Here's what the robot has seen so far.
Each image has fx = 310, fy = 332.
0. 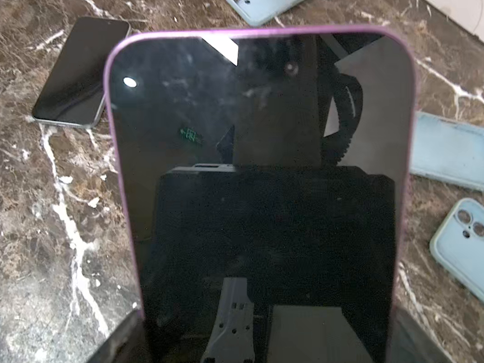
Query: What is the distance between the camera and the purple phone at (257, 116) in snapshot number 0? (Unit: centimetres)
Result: The distance from the camera to the purple phone at (257, 116) in snapshot number 0 is 7.5 centimetres.
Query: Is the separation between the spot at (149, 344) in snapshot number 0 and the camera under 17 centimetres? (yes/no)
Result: Yes
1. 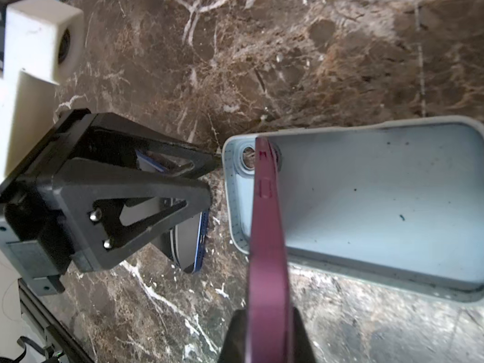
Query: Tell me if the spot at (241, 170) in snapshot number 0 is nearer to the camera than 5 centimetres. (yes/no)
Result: No
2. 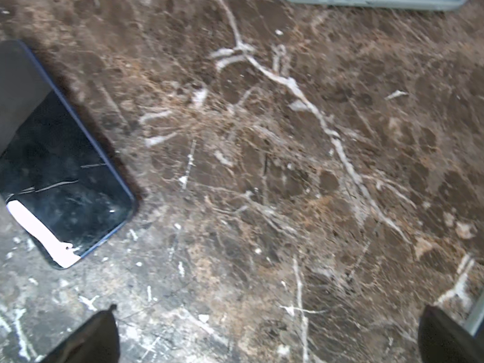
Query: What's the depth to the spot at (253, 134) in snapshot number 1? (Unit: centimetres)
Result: Looking through the camera, the spot at (253, 134) in snapshot number 1 is about 20.0 centimetres away.
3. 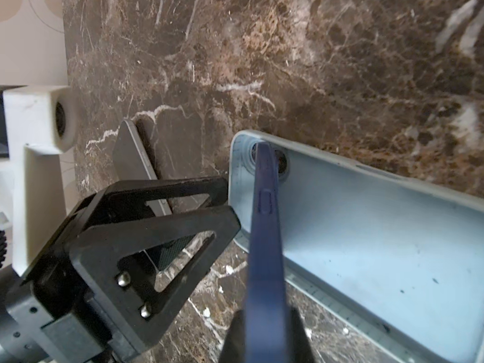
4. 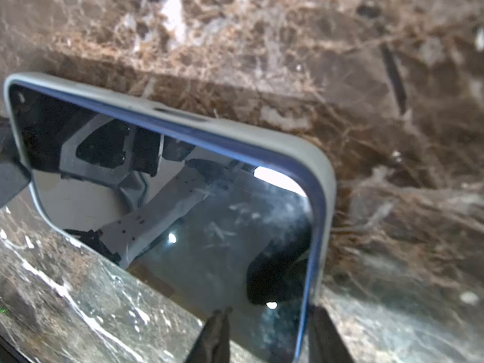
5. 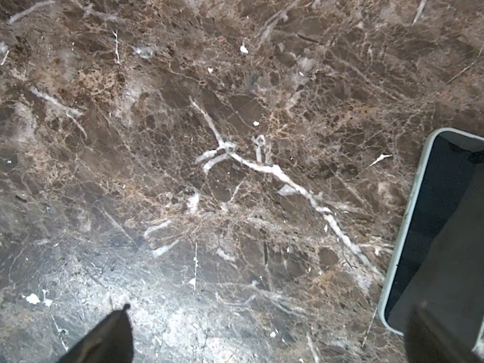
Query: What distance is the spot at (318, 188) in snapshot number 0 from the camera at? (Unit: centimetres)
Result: The camera depth at the spot at (318, 188) in snapshot number 0 is 8.0 centimetres.
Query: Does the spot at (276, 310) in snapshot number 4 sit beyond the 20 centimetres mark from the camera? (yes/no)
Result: No
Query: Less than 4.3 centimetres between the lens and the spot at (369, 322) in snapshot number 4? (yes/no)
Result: No
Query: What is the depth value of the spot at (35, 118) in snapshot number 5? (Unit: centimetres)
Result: The estimated depth of the spot at (35, 118) in snapshot number 5 from the camera is 26.2 centimetres.
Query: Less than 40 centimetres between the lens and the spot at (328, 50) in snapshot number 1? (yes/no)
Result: Yes
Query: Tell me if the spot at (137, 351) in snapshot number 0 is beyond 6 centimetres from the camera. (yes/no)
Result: Yes
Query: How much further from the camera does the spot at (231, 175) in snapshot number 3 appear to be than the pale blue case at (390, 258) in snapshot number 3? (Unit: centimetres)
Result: Seen from the camera, the spot at (231, 175) in snapshot number 3 lies further off than the pale blue case at (390, 258) in snapshot number 3 by about 7.5 centimetres.
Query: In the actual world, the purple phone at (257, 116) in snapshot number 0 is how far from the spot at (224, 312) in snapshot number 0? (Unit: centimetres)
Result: The distance from the purple phone at (257, 116) in snapshot number 0 to the spot at (224, 312) in snapshot number 0 is 5.5 centimetres.
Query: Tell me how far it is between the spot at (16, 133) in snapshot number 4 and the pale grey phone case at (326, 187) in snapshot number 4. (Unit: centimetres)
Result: The distance of the spot at (16, 133) in snapshot number 4 from the pale grey phone case at (326, 187) in snapshot number 4 is about 14.0 centimetres.
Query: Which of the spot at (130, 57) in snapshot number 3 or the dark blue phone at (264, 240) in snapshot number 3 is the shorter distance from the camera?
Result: Looking at the spot at (130, 57) in snapshot number 3 and the dark blue phone at (264, 240) in snapshot number 3, the camera sits closer to the dark blue phone at (264, 240) in snapshot number 3.
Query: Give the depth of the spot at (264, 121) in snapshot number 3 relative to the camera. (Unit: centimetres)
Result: The spot at (264, 121) in snapshot number 3 sits 19.0 centimetres from the camera.
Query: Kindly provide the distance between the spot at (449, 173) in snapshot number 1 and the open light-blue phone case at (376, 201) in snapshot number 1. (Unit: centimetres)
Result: The spot at (449, 173) in snapshot number 1 and the open light-blue phone case at (376, 201) in snapshot number 1 are 3.5 centimetres apart.
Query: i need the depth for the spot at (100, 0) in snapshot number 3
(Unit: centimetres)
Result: The spot at (100, 0) in snapshot number 3 appears at a camera distance of 37.4 centimetres.
